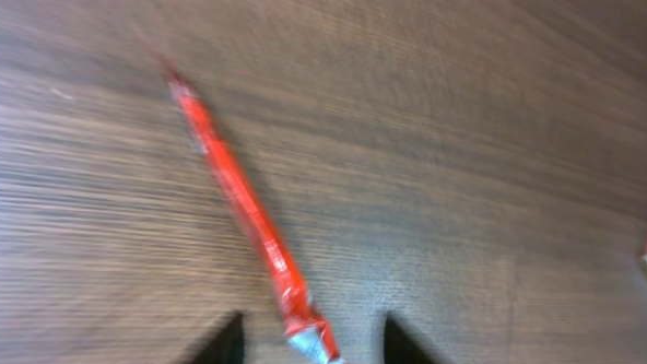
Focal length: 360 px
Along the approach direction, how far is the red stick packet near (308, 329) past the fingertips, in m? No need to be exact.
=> ~0.05 metres
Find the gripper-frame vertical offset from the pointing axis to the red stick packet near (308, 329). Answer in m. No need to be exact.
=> Down by 0.06 metres
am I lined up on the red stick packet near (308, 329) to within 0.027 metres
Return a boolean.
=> False
